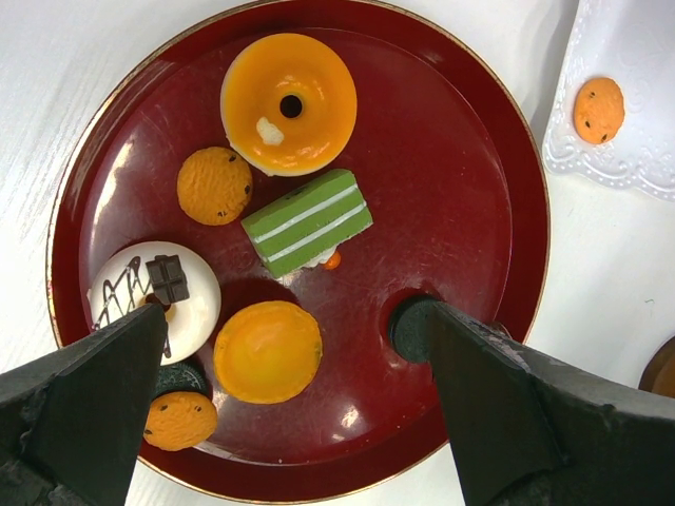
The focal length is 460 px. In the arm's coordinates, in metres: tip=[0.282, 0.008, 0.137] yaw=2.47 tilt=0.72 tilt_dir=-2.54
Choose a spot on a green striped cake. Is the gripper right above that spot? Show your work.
Green striped cake: at (297, 229)
Going straight down, the gripper lands at: (242, 245)
Offset right in the picture ~ 0.026 m
Offset up in the picture ~ 0.013 m
Picture right, in the arm's axes = (cos(yaw), sin(yaw)) = (cos(2.47), sin(2.47)) = (-0.783, 0.622)
Picture up, in the arm's axes = (-sin(yaw), cos(yaw)) = (-0.622, -0.783)
Move = offset right * picture right + offset up * picture up = 0.026 * (-0.783, 0.622) + 0.013 * (-0.622, -0.783) = (-0.028, 0.006) m
Target = tip + move = (0.282, 0.008) + (-0.028, 0.006) = (0.254, 0.014) m
Length of the move = sqrt((-0.028)**2 + 0.006**2) = 0.029 m
Lined up (within 0.02 m)? 0.029 >= 0.02, so no
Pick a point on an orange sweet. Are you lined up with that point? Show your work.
Orange sweet: at (266, 357)
Going straight down, the gripper lands at: (242, 245)
Offset right in the picture ~ 0.007 m
Offset up in the picture ~ -0.061 m
Picture right, in the arm's axes = (cos(yaw), sin(yaw)) = (cos(2.47), sin(2.47)) = (-0.783, 0.622)
Picture up, in the arm's axes = (-sin(yaw), cos(yaw)) = (-0.622, -0.783)
Move = offset right * picture right + offset up * picture up = 0.007 * (-0.783, 0.622) + (-0.061) * (-0.622, -0.783) = (0.032, 0.052) m
Target = tip + move = (0.282, 0.008) + (0.032, 0.052) = (0.314, 0.060) m
Length of the move = sqrt(0.032**2 + 0.052**2) = 0.061 m
Lined up (within 0.02 m)? 0.061 >= 0.02, so no
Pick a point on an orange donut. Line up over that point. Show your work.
Orange donut: at (288, 86)
Going straight down, the gripper lands at: (242, 245)
Offset right in the picture ~ 0.021 m
Offset up in the picture ~ 0.084 m
Picture right, in the arm's axes = (cos(yaw), sin(yaw)) = (cos(2.47), sin(2.47)) = (-0.783, 0.622)
Picture up, in the arm's axes = (-sin(yaw), cos(yaw)) = (-0.622, -0.783)
Move = offset right * picture right + offset up * picture up = 0.021 * (-0.783, 0.622) + 0.084 * (-0.622, -0.783) = (-0.069, -0.053) m
Target = tip + move = (0.282, 0.008) + (-0.069, -0.053) = (0.213, -0.045) m
Length of the move = sqrt((-0.069)**2 + (-0.053)**2) = 0.087 m
Lined up before moving (within 0.02 m)? 0.087 >= 0.02, so no
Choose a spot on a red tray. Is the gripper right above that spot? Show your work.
Red tray: at (440, 157)
Going straight down, the gripper lands at: (242, 245)
Offset right in the picture ~ 0.127 m
Offset up in the picture ~ 0.050 m
Picture right, in the arm's axes = (cos(yaw), sin(yaw)) = (cos(2.47), sin(2.47)) = (-0.783, 0.622)
Picture up, in the arm's axes = (-sin(yaw), cos(yaw)) = (-0.622, -0.783)
Move = offset right * picture right + offset up * picture up = 0.127 * (-0.783, 0.622) + 0.050 * (-0.622, -0.783) = (-0.131, 0.040) m
Target = tip + move = (0.282, 0.008) + (-0.131, 0.040) = (0.151, 0.048) m
Length of the move = sqrt((-0.131)**2 + 0.040**2) = 0.137 m
Lined up (within 0.02 m)? 0.137 >= 0.02, so no
